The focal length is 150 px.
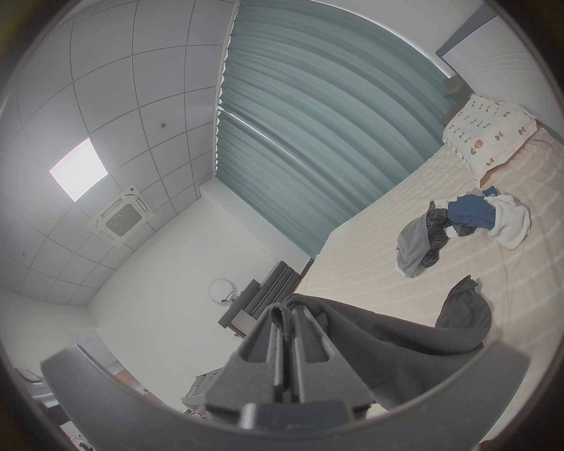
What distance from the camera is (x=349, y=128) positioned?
49.93 inches

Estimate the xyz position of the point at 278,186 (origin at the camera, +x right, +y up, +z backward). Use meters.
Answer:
(-0.045, 0.627, -2.388)

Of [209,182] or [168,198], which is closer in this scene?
[168,198]

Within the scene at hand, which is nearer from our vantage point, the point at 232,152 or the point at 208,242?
the point at 232,152

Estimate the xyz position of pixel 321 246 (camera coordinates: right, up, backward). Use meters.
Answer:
(0.736, -0.390, -2.769)

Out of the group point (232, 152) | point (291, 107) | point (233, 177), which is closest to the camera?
point (291, 107)

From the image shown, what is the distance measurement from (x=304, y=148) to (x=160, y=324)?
3.83 m

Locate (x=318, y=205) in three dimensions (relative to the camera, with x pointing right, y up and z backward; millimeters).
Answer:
(541, 302, -2168)

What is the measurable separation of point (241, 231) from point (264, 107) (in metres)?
2.35

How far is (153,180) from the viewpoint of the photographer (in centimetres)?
188.7

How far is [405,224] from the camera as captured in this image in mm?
690

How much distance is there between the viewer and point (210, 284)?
2698mm

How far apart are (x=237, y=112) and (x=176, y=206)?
222.5 centimetres

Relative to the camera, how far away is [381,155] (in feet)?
4.12

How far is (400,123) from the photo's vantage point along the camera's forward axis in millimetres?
959

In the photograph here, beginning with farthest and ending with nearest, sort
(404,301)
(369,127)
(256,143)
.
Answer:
(256,143) > (369,127) > (404,301)

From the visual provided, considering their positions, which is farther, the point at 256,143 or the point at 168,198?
the point at 168,198

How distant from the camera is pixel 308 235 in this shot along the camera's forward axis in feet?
9.07

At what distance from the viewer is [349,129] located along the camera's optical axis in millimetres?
1283

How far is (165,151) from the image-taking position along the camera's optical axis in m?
1.74

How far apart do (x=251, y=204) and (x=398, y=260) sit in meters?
2.99

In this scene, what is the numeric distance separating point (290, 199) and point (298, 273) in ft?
5.02

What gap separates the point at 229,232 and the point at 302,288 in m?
2.32
